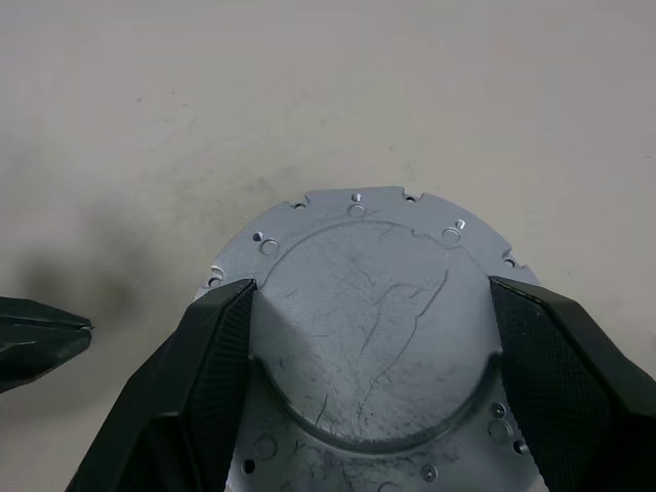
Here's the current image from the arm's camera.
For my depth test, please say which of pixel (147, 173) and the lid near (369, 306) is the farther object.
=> The more distant is pixel (147, 173).
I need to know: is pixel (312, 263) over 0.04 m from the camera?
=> Yes.
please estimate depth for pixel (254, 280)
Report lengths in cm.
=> Somewhere near 10.1 cm.
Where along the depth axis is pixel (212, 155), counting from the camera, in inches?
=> Somewhere near 8.2 in.
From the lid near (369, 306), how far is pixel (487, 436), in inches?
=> It's about 1.4 in.
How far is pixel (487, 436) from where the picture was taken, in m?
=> It's roughly 0.082 m from the lens.
